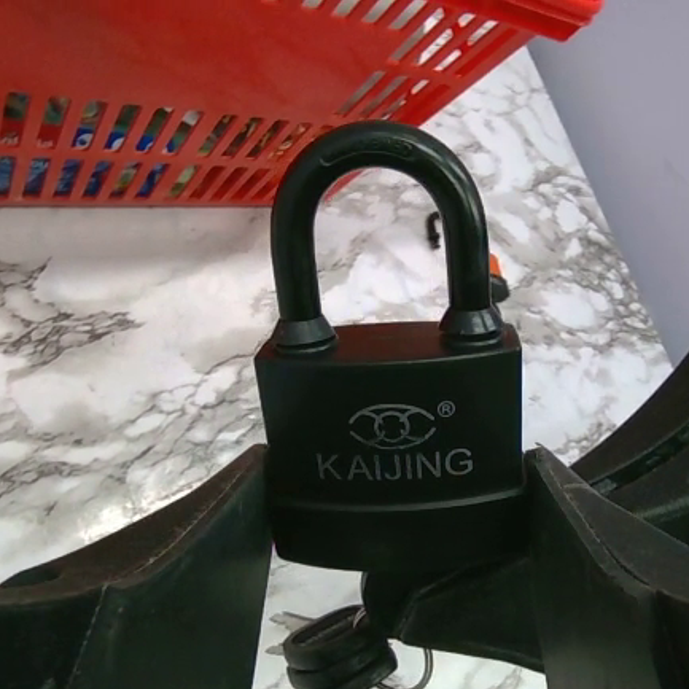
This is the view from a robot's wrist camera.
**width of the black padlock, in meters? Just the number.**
0.052

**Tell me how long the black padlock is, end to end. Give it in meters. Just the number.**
0.088

